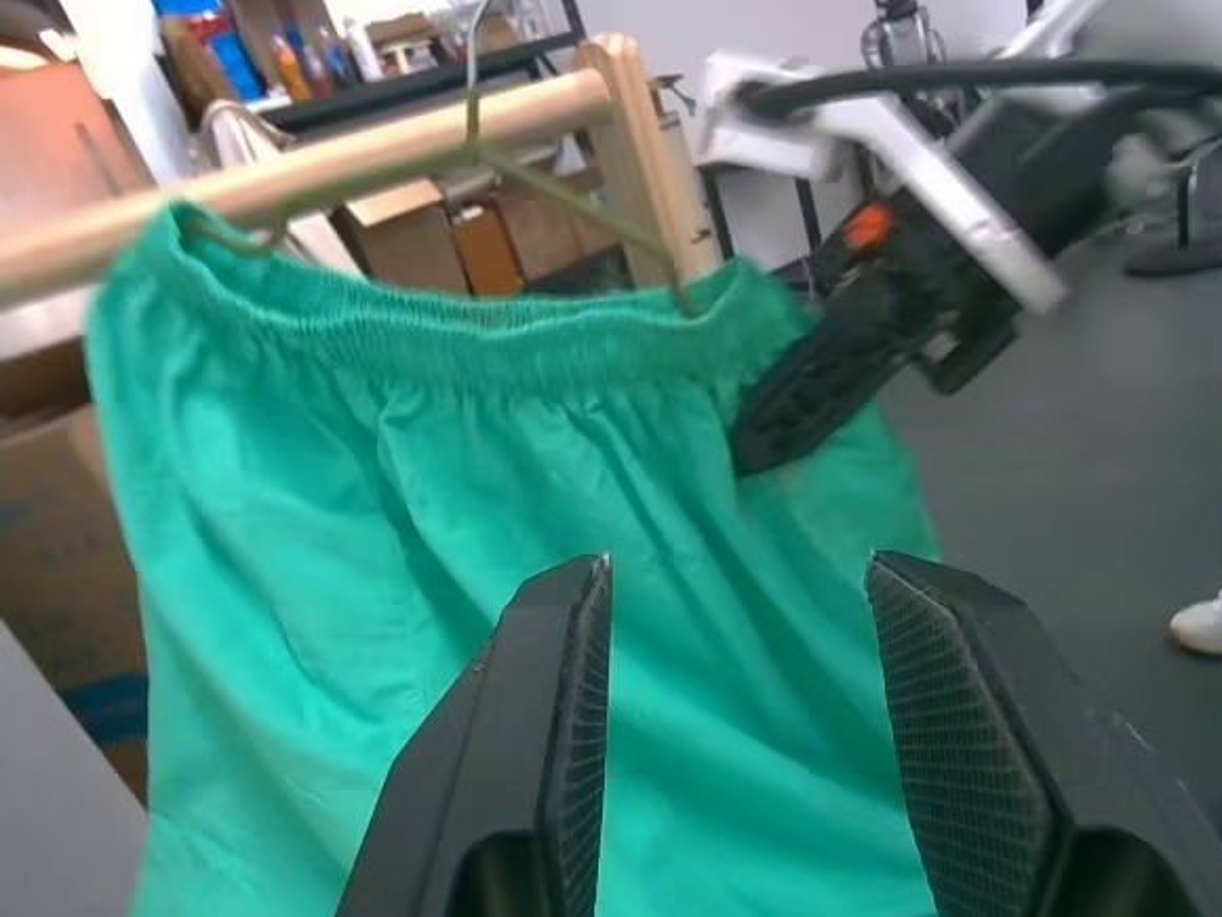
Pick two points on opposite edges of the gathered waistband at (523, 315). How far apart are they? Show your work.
Real span ≈ 21.0 cm
Edge pixels: (111, 274), (788, 343)
Span in the image = √((788 - 111)² + (343 - 274)²) = 681 px
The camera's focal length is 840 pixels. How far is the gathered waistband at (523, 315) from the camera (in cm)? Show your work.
Distance from the camera = focal length · real span / span in the image = 840 · 21.0 / 681 = 25.9 cm
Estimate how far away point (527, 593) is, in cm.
8.4
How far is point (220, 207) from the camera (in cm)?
31.4
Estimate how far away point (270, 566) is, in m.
0.250
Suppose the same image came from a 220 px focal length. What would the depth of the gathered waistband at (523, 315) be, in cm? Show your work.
Distance from the camera = focal length · real span / span in the image = 220 · 21.0 / 681 = 6.8 cm
